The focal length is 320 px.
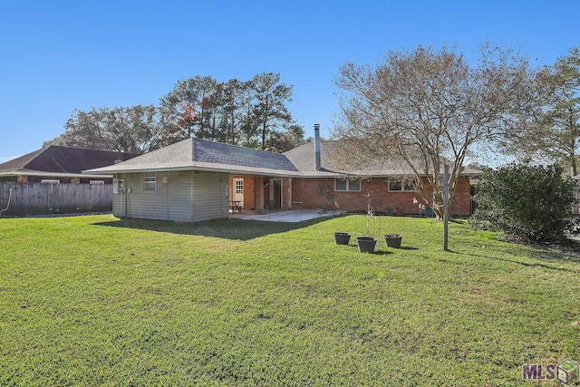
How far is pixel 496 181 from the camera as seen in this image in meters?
9.35

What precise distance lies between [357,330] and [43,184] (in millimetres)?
19408

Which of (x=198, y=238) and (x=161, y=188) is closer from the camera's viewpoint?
(x=198, y=238)

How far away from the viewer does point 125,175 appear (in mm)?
14742

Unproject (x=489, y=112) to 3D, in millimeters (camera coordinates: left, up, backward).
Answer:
(-6224, 2512, -10062)

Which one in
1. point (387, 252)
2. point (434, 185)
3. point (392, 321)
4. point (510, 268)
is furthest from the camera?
point (434, 185)

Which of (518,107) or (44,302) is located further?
(518,107)

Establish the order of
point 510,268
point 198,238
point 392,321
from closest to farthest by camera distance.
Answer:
point 392,321, point 510,268, point 198,238

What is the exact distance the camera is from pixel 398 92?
35.8 ft

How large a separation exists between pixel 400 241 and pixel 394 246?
0.64 ft

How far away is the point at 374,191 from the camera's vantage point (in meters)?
17.8

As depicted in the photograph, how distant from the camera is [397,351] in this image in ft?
10.1

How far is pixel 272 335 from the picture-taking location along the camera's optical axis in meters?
3.36

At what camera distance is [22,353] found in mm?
3006

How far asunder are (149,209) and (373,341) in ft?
41.9

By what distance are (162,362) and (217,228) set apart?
821 cm

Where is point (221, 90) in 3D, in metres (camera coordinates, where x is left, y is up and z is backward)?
(7.92, 11.96, -37.41)

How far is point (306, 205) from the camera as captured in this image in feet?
64.6

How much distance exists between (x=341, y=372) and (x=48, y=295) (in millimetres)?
4203

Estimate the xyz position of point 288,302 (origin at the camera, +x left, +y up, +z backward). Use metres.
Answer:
(0.02, -1.44, -4.27)

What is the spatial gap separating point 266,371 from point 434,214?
47.5ft

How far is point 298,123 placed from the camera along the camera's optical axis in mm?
38406

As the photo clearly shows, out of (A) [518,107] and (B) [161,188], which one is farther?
(B) [161,188]
